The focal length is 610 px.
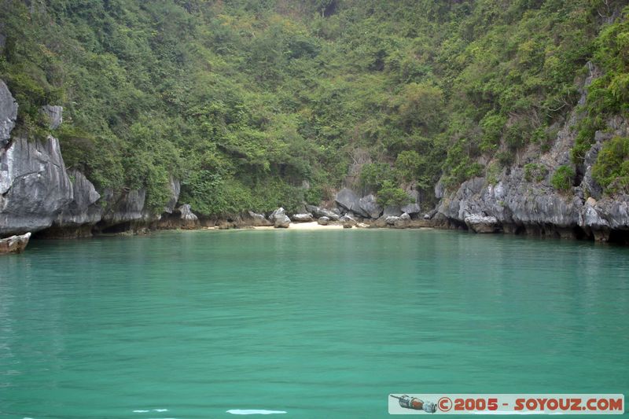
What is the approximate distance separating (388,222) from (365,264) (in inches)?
1091

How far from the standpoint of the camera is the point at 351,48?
67.4 metres

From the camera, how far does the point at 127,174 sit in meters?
35.2

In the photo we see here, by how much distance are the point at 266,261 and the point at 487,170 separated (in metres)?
23.3

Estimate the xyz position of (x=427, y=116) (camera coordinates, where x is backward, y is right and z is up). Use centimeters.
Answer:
(-5153, 953, 784)

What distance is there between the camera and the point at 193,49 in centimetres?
5903

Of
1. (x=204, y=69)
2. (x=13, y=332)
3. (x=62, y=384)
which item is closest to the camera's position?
(x=62, y=384)

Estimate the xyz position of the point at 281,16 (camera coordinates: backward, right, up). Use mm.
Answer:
(-74625, -3992, 23666)

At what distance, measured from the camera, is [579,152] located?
2769 cm

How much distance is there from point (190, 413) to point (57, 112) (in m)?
22.6

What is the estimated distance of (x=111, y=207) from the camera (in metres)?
34.5

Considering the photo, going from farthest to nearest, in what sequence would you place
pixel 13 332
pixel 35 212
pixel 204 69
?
pixel 204 69, pixel 35 212, pixel 13 332

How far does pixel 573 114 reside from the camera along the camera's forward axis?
3052 centimetres

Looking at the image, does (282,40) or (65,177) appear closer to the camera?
(65,177)

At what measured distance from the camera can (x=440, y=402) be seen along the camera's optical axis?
6043 millimetres

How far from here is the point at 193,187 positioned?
44.3 meters

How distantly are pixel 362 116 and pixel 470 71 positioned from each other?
45.3 feet

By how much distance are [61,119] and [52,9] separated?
59.3 feet

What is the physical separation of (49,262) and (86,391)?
1365 centimetres

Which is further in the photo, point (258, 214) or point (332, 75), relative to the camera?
point (332, 75)

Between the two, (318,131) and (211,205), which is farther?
(318,131)

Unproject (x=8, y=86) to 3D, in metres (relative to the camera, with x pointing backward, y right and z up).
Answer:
(-22.91, -11.50, 4.61)

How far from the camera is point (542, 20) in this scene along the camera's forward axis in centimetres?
3981
